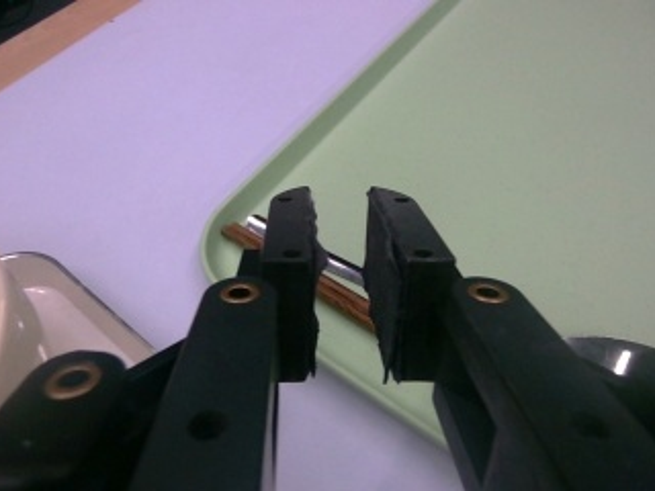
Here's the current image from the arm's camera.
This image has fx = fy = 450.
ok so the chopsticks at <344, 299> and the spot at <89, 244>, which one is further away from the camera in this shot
spot at <89, 244>
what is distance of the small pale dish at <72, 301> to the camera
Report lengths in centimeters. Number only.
19.7
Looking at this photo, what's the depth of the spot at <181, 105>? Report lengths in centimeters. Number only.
27.9
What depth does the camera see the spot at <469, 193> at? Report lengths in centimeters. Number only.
22.3
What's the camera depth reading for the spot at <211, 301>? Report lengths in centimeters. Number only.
7.3
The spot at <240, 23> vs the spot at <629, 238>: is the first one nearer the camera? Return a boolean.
false
